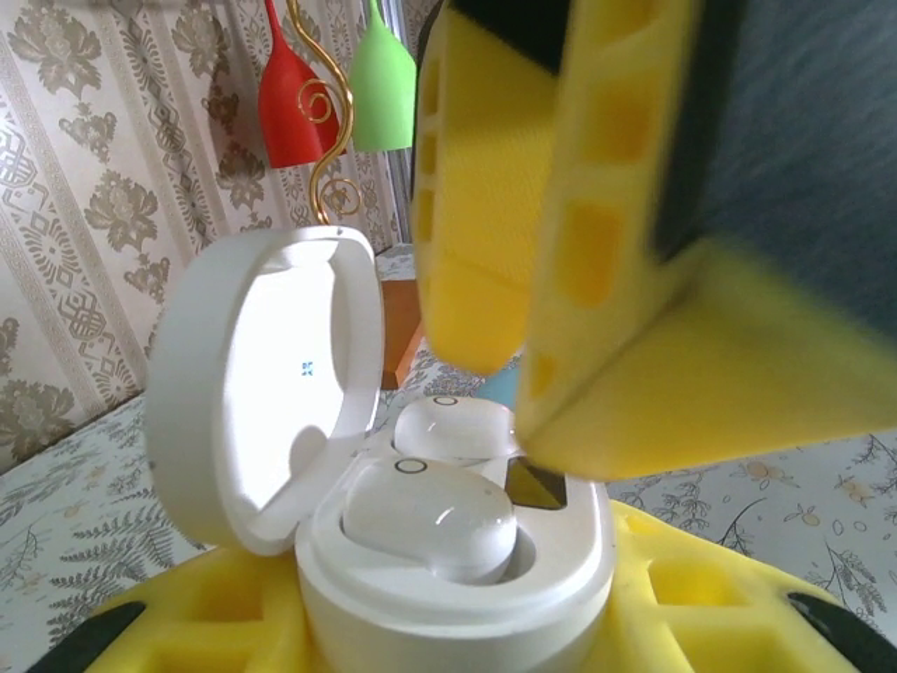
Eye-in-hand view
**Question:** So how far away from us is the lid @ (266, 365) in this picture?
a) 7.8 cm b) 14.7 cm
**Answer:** a

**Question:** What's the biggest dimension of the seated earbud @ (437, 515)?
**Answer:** 2.1 cm

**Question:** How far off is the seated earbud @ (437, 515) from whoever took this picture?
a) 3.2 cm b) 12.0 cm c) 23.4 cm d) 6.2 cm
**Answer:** d

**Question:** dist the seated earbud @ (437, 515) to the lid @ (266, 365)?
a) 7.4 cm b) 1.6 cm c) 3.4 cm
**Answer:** c

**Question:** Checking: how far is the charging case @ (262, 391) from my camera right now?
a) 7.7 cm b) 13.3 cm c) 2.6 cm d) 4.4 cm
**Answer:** a

